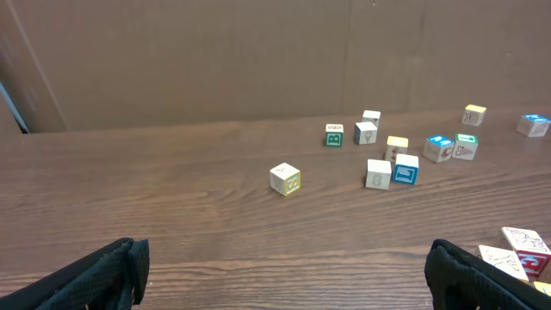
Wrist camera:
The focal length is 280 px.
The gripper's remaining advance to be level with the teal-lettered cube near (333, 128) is three hundred eighty-nine millimetres.
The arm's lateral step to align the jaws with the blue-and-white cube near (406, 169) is one hundred seventy-eight millimetres to the right.
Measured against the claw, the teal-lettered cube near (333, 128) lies right.
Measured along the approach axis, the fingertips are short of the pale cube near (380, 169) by two hundred sixty-two millimetres.
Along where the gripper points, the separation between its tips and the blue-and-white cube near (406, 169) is two hundred sixty-five millimetres.
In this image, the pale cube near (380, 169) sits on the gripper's right.
